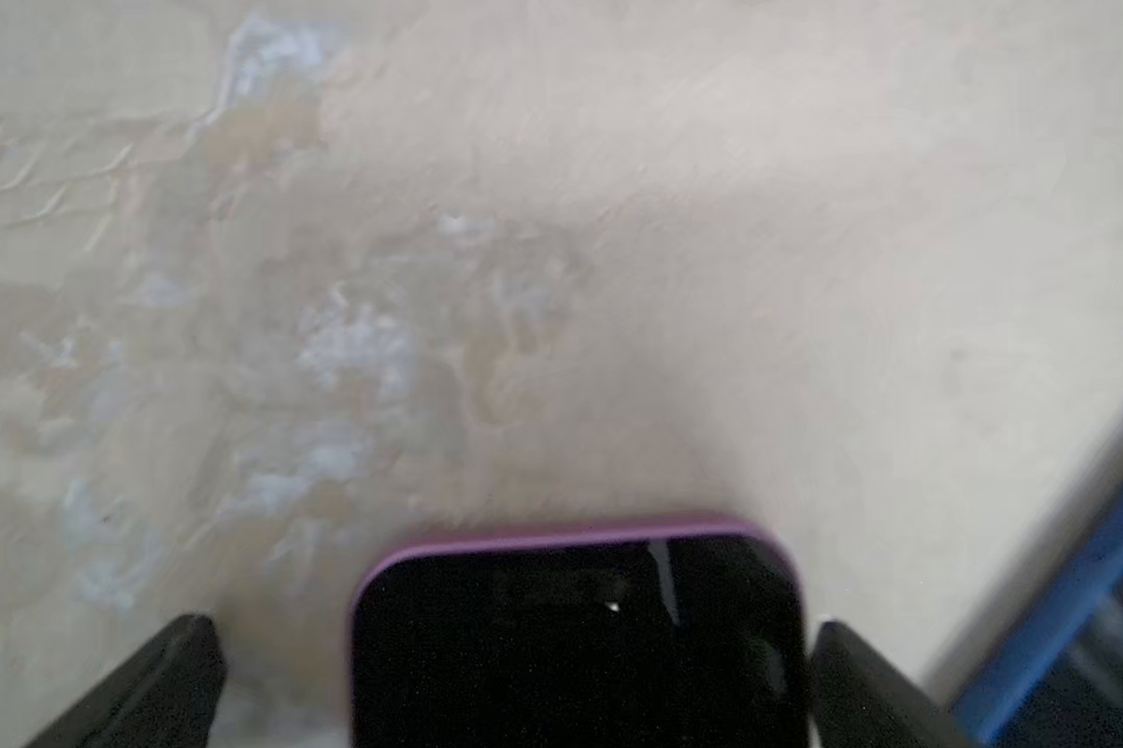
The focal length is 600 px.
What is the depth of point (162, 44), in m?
0.09
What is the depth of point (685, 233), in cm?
9.5
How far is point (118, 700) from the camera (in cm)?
7.6
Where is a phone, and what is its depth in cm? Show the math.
Pixel: (578, 683)
Opposite edges: (352, 696), (806, 692)
Size in the image = sqrt((806 - 352)^2 + (696 - 692)^2) = 454 px
Physical size ≈ 6.8 cm
Depth = focal length * physical size / size in the image = 600 * 6.8 / 454 = 9.0 cm
